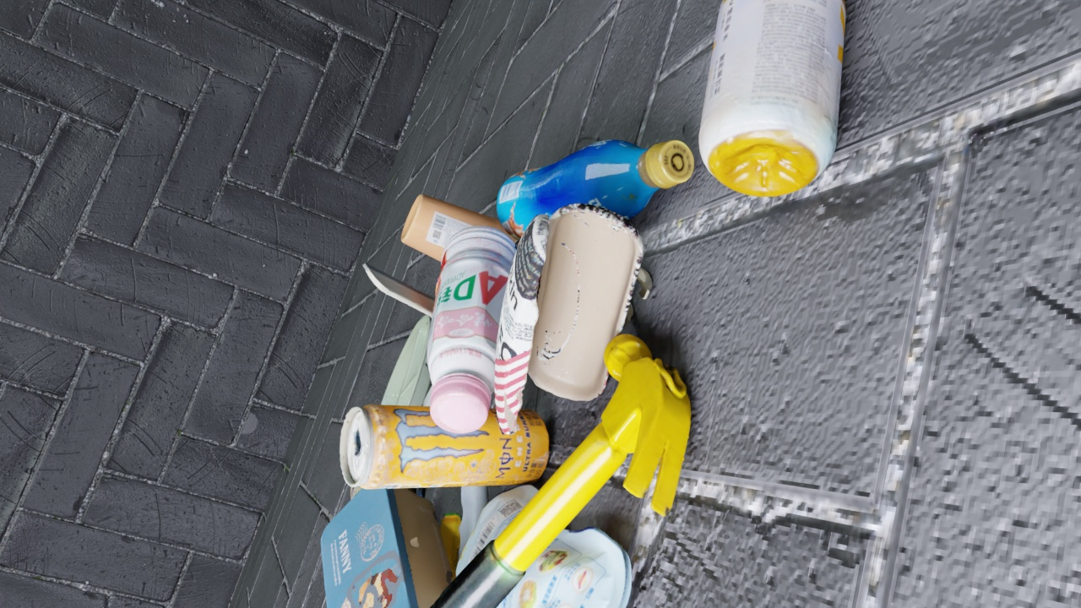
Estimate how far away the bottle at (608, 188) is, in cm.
61.3
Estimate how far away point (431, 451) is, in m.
0.537
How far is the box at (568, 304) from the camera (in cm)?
49.0
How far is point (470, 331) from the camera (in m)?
0.562
